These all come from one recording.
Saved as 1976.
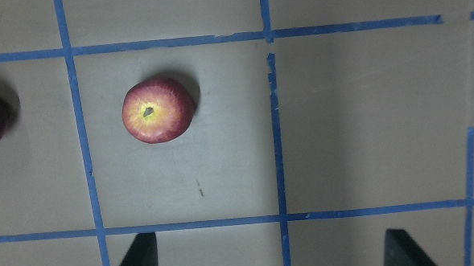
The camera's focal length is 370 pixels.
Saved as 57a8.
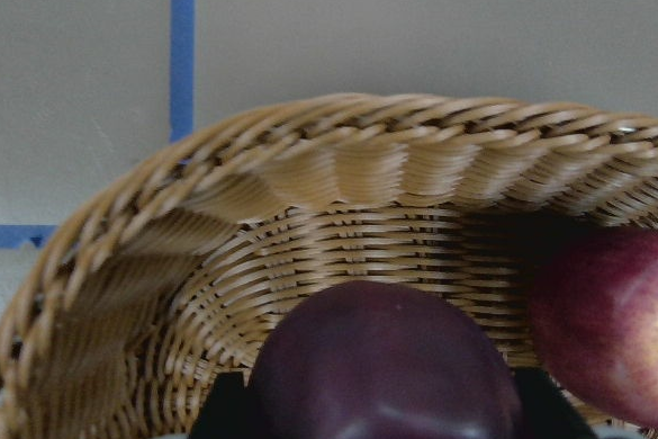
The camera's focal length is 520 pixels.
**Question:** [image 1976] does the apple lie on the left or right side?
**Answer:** left

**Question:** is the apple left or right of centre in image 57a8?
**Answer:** right

